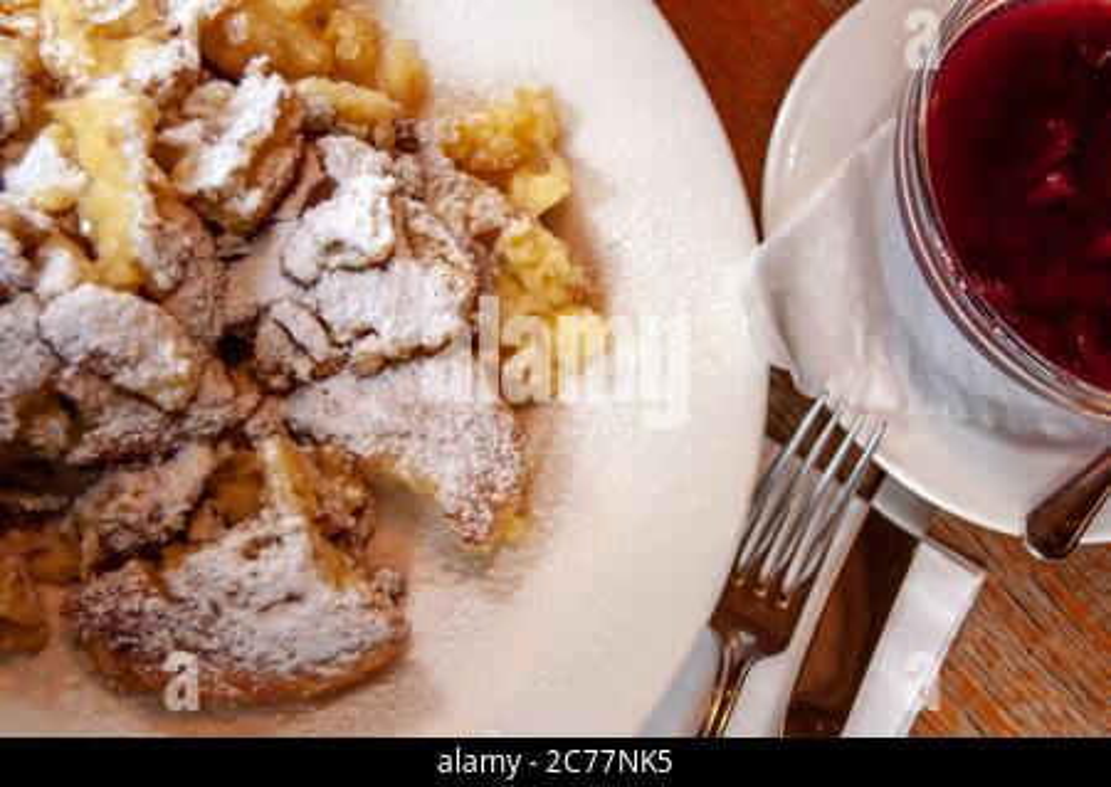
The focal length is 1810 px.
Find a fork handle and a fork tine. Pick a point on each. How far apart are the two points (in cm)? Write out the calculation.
Fork handle: pixel (729, 682), depth ≈ 48.8 cm
Fork tine: pixel (813, 506), depth ≈ 49.5 cm
Difference in the image plane ≈ 5.2 cm
Depth difference = 49.5 − 48.8 = 0.7 cm
Straight-line distance = √(difference in the image plane² + depth difference²) = √(5.2² + 0.7²) = 5.2 cm
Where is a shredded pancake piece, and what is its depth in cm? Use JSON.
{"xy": [243, 618], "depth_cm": 43.6}
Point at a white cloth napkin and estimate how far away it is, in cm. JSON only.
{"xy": [890, 659], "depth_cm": 51.0}
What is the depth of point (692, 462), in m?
0.473
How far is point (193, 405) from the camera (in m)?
0.440
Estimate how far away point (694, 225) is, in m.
0.484
